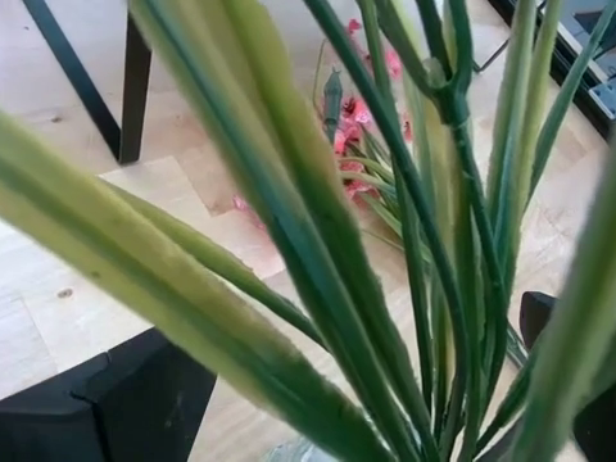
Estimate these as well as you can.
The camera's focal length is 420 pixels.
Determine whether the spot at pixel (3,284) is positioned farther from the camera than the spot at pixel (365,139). no
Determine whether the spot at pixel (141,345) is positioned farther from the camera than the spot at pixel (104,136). no
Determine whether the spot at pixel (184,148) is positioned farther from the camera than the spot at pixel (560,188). no
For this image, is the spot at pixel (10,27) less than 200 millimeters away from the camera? no
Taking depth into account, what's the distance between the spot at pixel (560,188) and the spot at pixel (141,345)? 459 millimeters
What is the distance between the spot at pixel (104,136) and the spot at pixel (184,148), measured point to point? 43 millimeters
